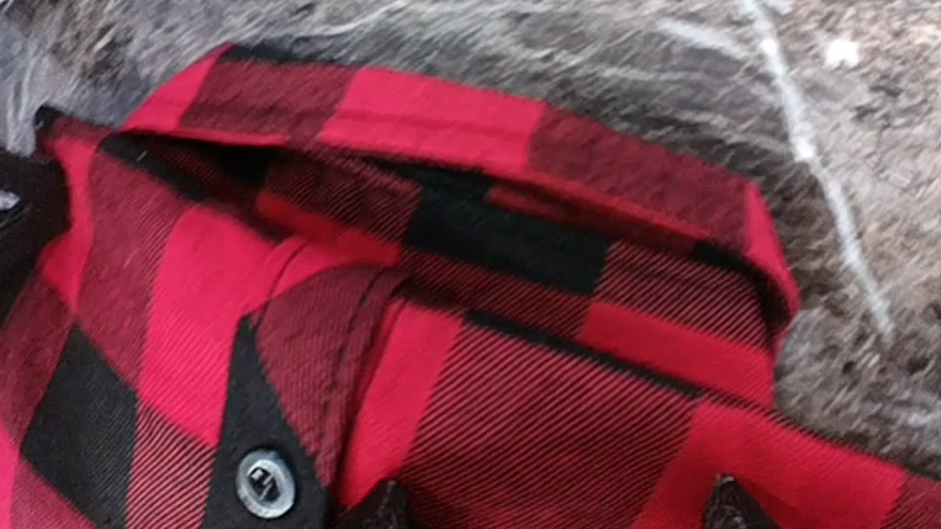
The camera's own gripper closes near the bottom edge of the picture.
With the gripper as reference, the metal snap sits to the left.
The flannel lies at roughly four inches from the camera.
From the lens, the metal snap is about three inches away.
